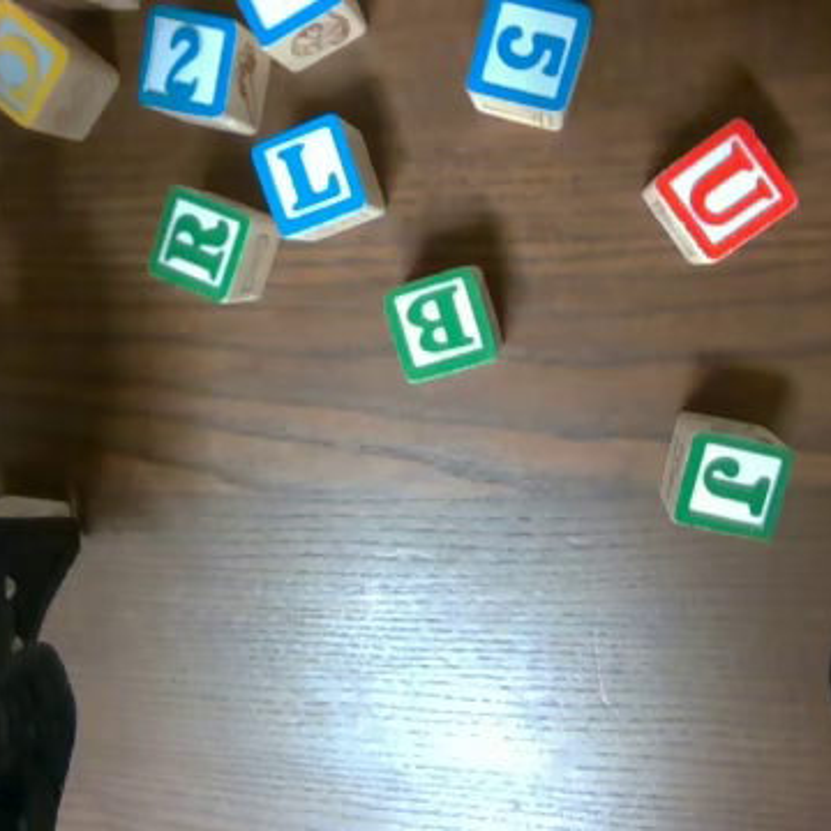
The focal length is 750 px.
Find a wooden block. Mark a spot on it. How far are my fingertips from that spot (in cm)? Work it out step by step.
Where the fingertips would meet: at (425, 686), depth: about 9.5 cm
Wooden block: at (312, 162), depth: about 23.0 cm
Ahead = object depth - fingertip depth = 23.0 - 9.5 = 13.5 cm
Right of the fingertips: about -3.5 cm
Down from the fingertips: about -11.1 cm
Distance = sqrt(ahead^2 + right^2 + down^2) = sqrt(13.5^2 + (-3.5)^2 + (-11.1)^2) = 17.8 cm
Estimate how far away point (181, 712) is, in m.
0.31
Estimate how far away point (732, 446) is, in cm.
22.6
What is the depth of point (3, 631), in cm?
22.8
